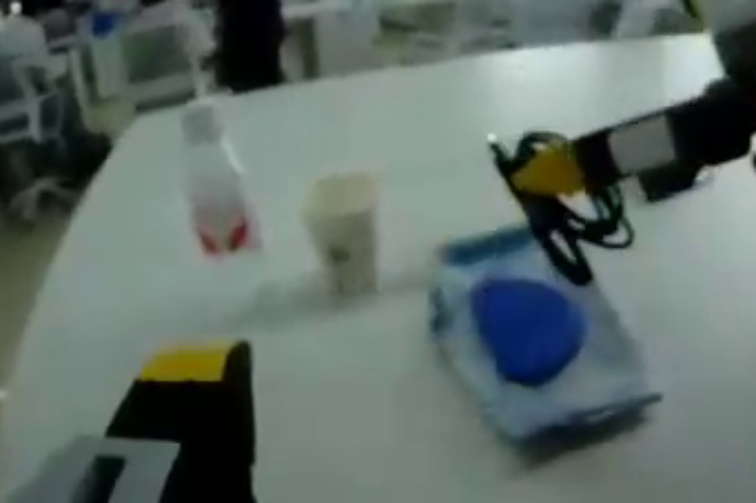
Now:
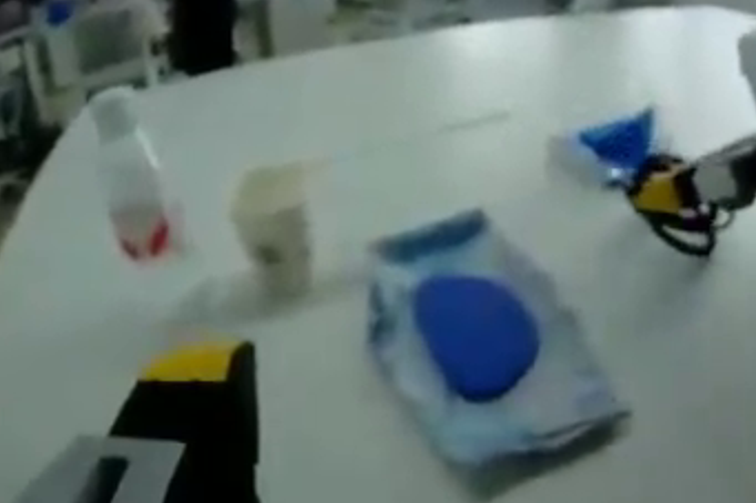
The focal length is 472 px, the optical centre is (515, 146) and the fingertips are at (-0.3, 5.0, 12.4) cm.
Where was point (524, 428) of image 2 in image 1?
[567, 408]
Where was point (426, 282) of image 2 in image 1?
[483, 283]
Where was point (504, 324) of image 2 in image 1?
[552, 321]
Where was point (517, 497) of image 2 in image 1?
[559, 468]
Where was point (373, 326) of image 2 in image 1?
[433, 320]
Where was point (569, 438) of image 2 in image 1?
[606, 416]
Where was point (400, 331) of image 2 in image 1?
[458, 325]
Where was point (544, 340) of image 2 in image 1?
[587, 335]
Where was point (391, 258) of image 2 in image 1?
[450, 261]
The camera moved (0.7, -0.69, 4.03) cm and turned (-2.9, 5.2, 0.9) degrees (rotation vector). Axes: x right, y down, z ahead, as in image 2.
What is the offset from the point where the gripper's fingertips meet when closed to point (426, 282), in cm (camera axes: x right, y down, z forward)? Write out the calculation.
Same point in image 1: (483, 283)
Lens distortion: small
With the camera's turn undone = (483, 283) rotated by (2.9, -5.2, -0.9) degrees = (442, 259)
Parallax in y = 259 − 282 = -23 px
Pixels from centre = 259 − 146 = 113 px
Depth = (focal length × move down − pixels from centre × move ahead) ÷ parallax = (472 × (-0.69) − 113 × 4.03) ÷ (-23) = (-325.68 − 455.39) ÷ (-23) = -781.07 ÷ (-23) = 34.0 cm
Right of the camera ≈ -6.6 cm
Down from the camera ≈ 10.2 cm
Offset = (right, down, depth) − fingertips = (-6.6, 10.2, 34.0) − (-0.3, 5.0, 12.4) = (-6.3, 5.2, 21.6) cm
Between the fingers? no
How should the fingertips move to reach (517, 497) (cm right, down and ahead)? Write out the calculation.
Same point in image 1: (559, 468)
Lens distortion: too large to triangulate
Depth ≈ 19.0 cm
Right of the camera ≈ 0.1 cm
Down from the camera ≈ 17.7 cm
Offset = (right, down, depth) − fingertips = (0.1, 17.7, 19.0) − (-0.3, 5.0, 12.4) = (0.4, 12.7, 6.6) cm
Between the fingers? no
